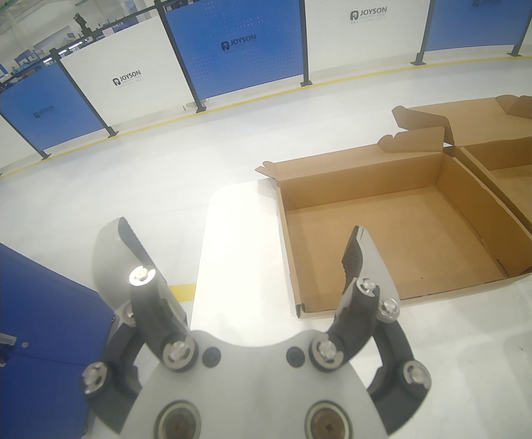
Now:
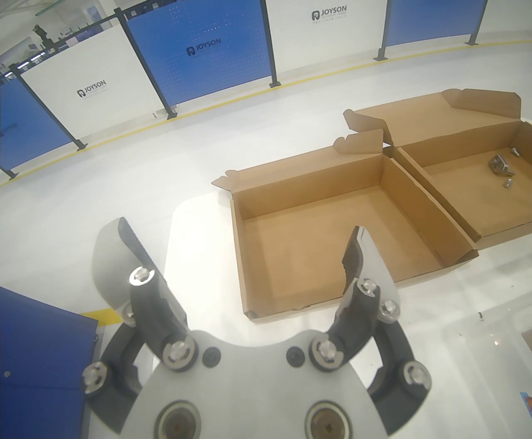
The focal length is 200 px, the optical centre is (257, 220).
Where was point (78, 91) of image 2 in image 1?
[113, 79]
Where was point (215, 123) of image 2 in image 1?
[243, 119]
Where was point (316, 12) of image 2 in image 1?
[355, 12]
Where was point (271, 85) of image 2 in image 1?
[302, 83]
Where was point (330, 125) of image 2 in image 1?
[364, 127]
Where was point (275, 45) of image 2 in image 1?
[310, 43]
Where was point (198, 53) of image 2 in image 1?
[232, 48]
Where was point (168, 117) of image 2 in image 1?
[197, 110]
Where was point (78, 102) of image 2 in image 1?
[112, 90]
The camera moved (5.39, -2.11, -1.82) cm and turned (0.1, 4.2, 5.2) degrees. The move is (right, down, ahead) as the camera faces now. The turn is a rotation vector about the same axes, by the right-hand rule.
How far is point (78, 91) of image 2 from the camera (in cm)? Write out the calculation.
Match in image 1: (113, 79)
Lens distortion: too large to triangulate
Depth ≈ 232.0 cm
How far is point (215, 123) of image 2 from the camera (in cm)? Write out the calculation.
Match in image 1: (243, 119)
Lens distortion: small
Without the rotation = (243, 119) rotated by (-0.1, -4.2, -5.2) degrees = (219, 121)
Parallax in x = 219 - 215 = 4 px, too small to triangulate
Depth ≈ 236.0 cm
